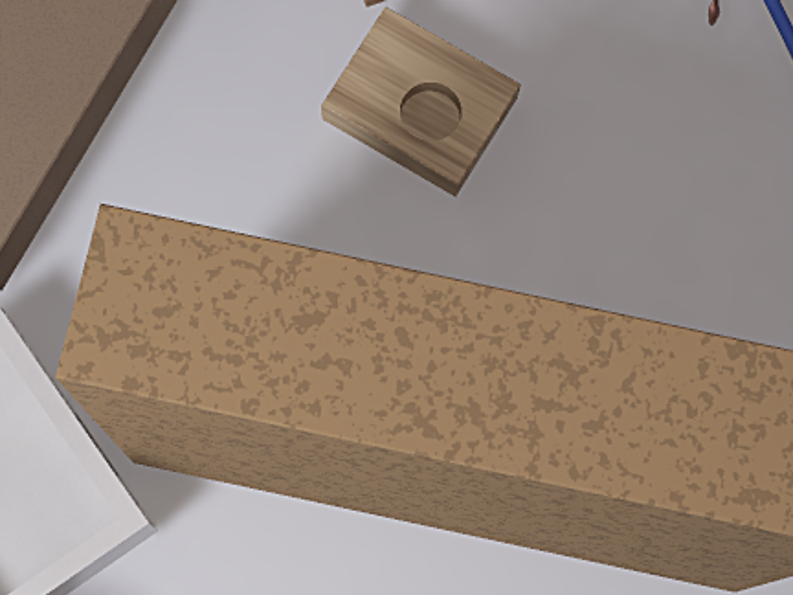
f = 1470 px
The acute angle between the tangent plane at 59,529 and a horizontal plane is 0°.
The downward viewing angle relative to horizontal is 74°.
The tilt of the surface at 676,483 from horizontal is 0°.
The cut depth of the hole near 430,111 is 1cm.
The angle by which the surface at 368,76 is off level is 0°.
